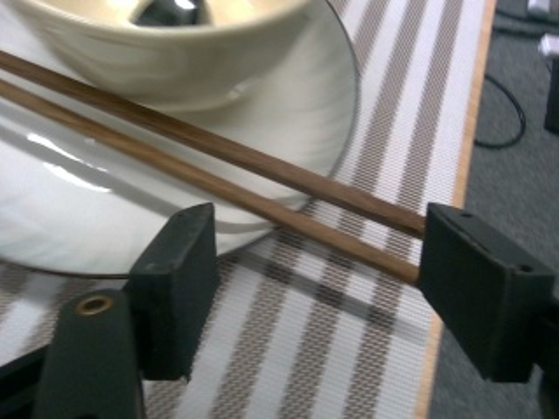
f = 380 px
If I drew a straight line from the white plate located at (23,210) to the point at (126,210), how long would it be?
3.5 centimeters
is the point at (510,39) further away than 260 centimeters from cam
nope
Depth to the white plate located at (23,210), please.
13.8 centimeters
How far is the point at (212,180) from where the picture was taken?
14.2 centimeters
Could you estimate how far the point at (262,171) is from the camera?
13.1 centimeters
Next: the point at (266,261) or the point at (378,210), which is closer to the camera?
the point at (378,210)
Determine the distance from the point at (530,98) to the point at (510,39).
24.0 centimeters
